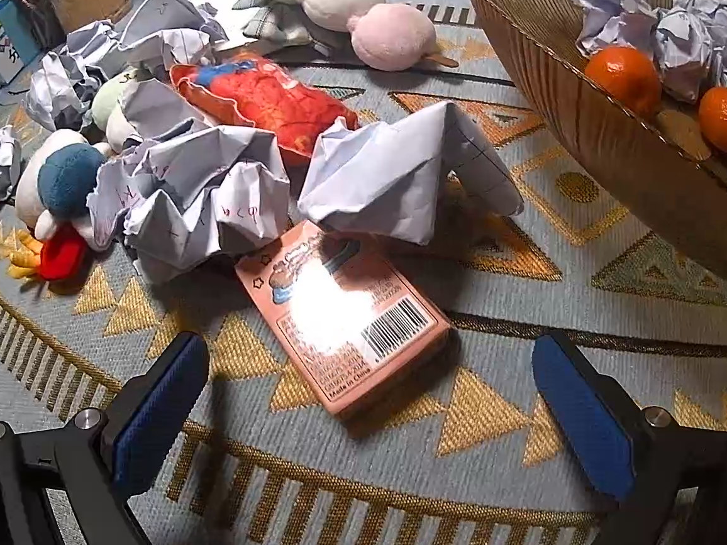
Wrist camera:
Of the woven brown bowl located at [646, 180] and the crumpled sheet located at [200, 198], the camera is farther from the crumpled sheet.
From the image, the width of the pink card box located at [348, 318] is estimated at 4 cm.
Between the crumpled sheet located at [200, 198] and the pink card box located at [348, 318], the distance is 6 cm.
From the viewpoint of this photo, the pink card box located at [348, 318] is 10 cm away.
